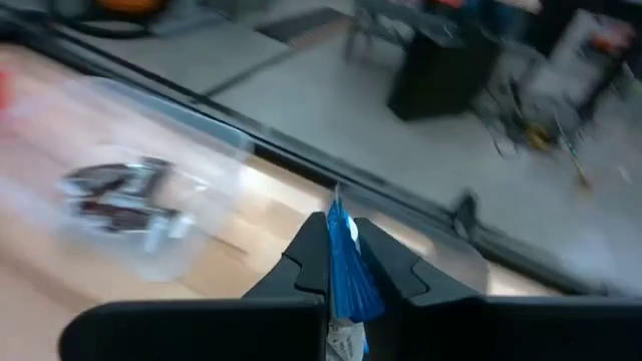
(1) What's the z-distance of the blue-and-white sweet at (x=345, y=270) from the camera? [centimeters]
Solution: 8.0 cm
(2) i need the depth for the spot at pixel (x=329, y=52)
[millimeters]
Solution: 2901 mm
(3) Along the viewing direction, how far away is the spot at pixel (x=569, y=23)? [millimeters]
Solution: 2601 mm
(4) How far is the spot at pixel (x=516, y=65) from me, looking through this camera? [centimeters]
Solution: 294.2 cm
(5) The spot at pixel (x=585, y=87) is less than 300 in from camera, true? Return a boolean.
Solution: True
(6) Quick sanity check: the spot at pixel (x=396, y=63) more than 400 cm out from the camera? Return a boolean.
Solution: False
